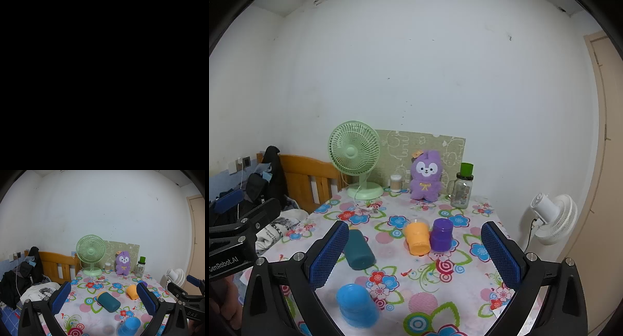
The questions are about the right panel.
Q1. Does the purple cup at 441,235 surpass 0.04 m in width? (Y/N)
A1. Y

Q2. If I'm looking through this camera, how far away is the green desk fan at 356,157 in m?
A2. Looks like 0.560 m.

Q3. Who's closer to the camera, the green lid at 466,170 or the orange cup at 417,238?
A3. The orange cup, it seems.

